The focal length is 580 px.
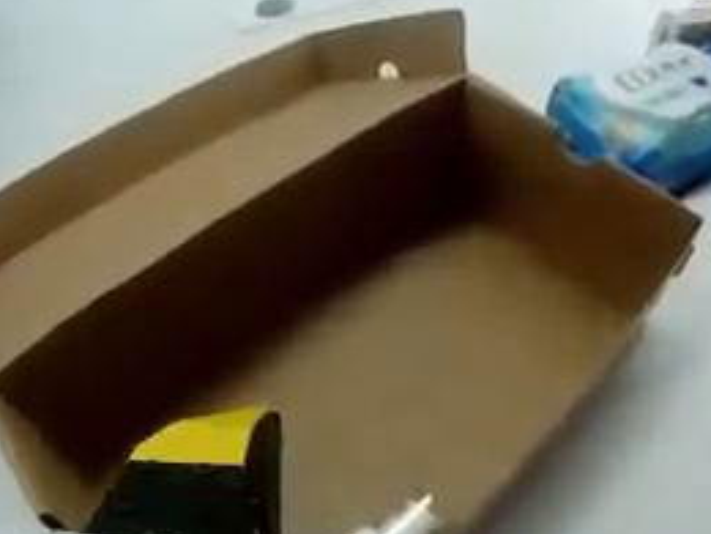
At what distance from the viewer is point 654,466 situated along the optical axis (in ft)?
0.820

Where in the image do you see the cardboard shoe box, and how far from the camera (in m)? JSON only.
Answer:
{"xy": [419, 272], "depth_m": 0.326}

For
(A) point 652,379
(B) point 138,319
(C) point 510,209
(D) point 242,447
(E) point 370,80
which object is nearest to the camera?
(D) point 242,447

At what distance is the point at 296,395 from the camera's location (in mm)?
284

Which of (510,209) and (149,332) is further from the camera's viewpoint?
(510,209)

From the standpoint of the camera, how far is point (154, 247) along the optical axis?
240mm

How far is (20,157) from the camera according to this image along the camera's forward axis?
40.0 centimetres

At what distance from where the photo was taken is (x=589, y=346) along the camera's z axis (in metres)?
0.290

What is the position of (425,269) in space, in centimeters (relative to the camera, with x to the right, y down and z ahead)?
(3.9, 0.1, 32.7)

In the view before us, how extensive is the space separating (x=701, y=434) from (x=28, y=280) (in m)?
0.358

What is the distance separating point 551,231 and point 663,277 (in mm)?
72

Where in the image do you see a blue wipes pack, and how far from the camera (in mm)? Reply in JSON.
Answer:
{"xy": [695, 108], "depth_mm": 316}

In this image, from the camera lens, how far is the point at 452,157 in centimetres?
32.6

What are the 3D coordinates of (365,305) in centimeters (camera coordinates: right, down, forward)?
(0.5, 2.1, 31.5)

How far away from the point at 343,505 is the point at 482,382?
9.4cm

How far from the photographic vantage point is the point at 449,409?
27.6 centimetres

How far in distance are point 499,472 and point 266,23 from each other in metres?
0.428

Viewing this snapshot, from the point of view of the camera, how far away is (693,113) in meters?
0.314

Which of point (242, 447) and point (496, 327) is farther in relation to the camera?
point (496, 327)
